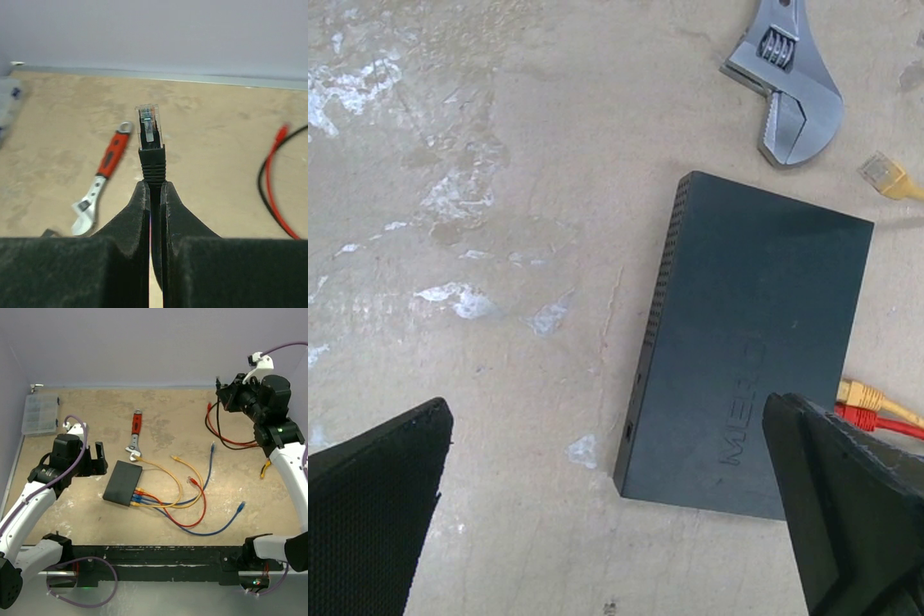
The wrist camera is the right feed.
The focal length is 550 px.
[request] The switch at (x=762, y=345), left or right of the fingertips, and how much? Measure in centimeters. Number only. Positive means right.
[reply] 6.5
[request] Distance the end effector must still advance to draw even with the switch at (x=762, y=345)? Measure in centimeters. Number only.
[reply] 8.8
